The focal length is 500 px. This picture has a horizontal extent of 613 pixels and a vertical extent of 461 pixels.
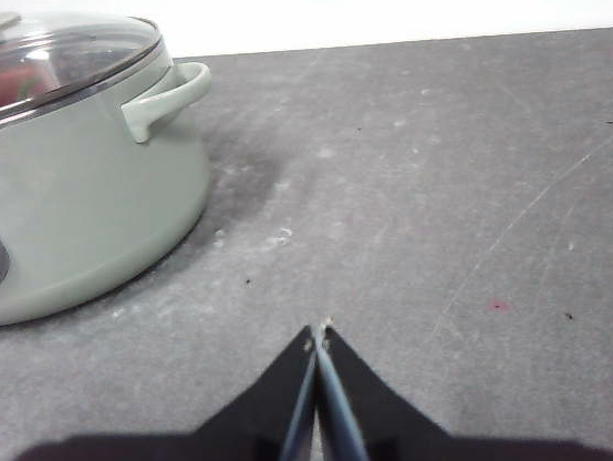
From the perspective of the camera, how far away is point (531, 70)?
0.561 m

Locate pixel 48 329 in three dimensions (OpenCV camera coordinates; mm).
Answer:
(-167, 64, 327)

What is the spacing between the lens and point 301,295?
317 mm

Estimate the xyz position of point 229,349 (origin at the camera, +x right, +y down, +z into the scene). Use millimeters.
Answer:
(-45, 69, 289)

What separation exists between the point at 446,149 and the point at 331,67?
0.966ft

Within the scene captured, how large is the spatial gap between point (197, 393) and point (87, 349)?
86 millimetres

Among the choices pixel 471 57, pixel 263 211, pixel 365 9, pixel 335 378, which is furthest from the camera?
pixel 365 9

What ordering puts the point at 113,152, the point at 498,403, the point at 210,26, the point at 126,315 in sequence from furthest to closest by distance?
the point at 210,26, the point at 126,315, the point at 113,152, the point at 498,403

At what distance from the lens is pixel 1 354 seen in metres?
0.315

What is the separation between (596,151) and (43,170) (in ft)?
1.303

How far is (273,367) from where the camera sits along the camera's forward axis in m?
0.102

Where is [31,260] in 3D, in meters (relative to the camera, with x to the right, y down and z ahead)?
(-0.157, 0.017, 0.289)

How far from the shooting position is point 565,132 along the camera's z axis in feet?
1.424

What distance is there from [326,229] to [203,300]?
0.105 metres

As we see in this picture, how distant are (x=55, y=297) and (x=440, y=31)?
62.0cm

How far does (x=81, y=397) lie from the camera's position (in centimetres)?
27.7

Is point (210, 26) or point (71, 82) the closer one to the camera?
point (71, 82)

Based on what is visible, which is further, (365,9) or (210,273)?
(365,9)

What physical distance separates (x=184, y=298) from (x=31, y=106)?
14.3 cm

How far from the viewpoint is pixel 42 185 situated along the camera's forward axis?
277 millimetres

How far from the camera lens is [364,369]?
0.338 feet

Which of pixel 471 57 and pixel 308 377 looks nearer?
pixel 308 377

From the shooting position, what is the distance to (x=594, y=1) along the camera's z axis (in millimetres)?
639
